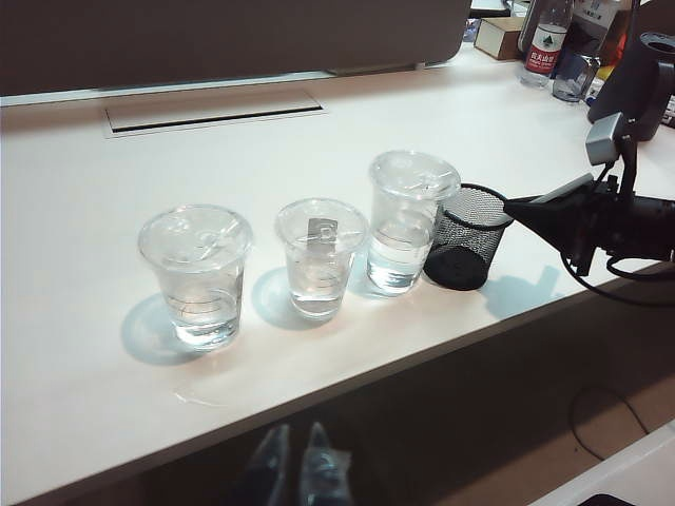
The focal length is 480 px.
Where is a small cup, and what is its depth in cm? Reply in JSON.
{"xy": [195, 247], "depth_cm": 41.6}
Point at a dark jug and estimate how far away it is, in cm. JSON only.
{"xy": [638, 89], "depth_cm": 90.4}
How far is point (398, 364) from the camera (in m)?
0.502
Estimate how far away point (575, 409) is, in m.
1.339
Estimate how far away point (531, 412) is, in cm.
131.5
